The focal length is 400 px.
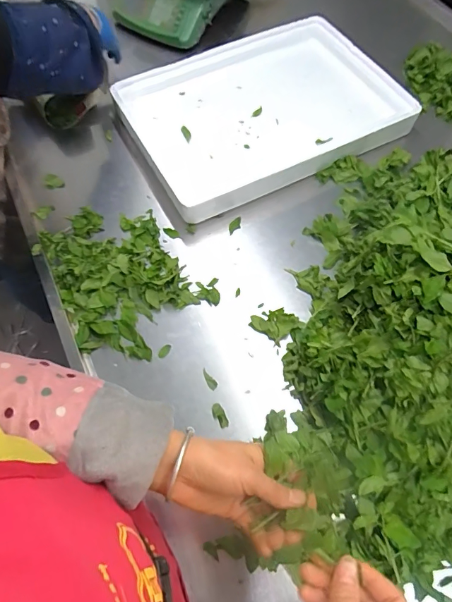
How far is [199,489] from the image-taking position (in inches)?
14.20

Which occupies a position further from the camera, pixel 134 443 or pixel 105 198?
pixel 105 198

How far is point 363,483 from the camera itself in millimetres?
464

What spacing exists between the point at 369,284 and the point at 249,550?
1.207 ft

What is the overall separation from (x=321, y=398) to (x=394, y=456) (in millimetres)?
107

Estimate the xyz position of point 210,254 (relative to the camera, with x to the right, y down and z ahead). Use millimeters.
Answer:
(-27, -80, 686)

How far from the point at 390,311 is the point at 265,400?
210 millimetres

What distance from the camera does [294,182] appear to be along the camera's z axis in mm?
754

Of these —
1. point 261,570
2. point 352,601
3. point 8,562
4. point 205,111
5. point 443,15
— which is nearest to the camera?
point 8,562

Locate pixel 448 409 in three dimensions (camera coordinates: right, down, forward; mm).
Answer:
(254, 125, 456)

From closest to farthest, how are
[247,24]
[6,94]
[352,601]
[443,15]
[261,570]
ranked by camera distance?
[352,601] < [261,570] < [6,94] < [247,24] < [443,15]

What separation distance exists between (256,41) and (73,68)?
0.444 meters

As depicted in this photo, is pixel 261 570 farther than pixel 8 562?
Yes

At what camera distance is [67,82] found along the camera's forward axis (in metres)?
0.634

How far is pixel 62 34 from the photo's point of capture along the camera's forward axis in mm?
592

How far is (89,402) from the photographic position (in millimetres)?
356

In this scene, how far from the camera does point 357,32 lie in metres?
1.555

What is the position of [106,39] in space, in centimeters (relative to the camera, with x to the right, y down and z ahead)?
(-22.6, -49.8, 75.7)

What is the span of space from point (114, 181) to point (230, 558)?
63.8cm

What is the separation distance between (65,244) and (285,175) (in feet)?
1.323

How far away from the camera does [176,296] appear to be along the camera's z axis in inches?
25.16

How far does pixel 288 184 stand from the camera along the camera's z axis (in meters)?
0.745

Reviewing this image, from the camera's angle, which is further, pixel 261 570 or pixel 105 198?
pixel 105 198
